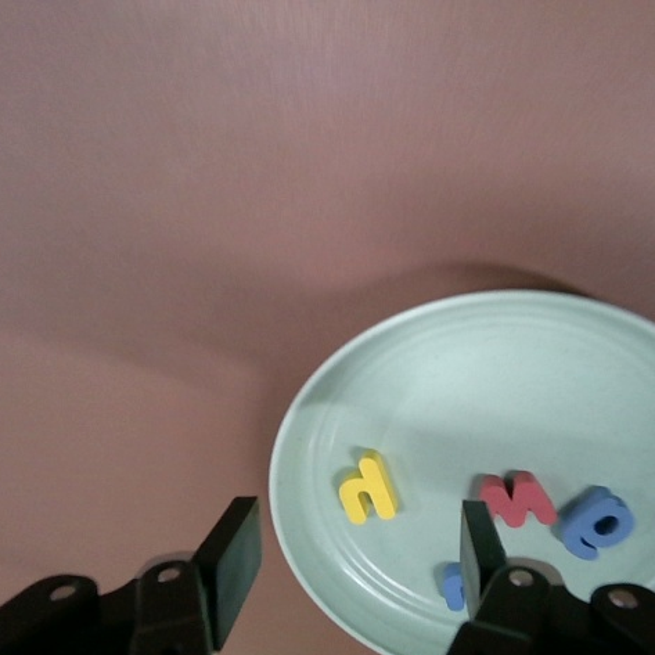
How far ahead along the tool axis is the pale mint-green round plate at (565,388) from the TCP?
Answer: It's 6.2 centimetres.
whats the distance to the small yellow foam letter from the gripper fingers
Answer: 7.8 centimetres away.
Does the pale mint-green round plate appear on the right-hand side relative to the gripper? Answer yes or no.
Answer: Yes.
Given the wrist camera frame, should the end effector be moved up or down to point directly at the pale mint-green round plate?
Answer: Go up.
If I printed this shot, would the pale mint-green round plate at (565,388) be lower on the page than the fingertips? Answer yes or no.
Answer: No.
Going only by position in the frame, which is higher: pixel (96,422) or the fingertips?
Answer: In the frame, pixel (96,422) appears higher than the fingertips.
